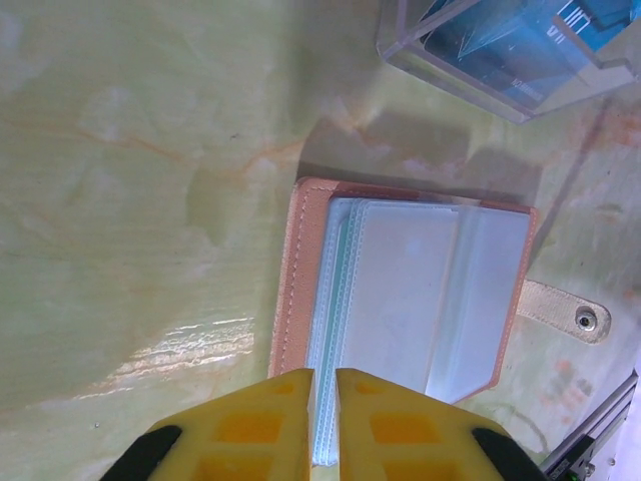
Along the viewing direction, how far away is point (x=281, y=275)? 0.118 meters.
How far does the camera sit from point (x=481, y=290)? 0.183 meters.
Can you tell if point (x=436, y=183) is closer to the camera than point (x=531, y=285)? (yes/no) Yes.
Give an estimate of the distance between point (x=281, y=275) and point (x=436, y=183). 0.082 meters.
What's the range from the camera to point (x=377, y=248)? 0.129 meters.
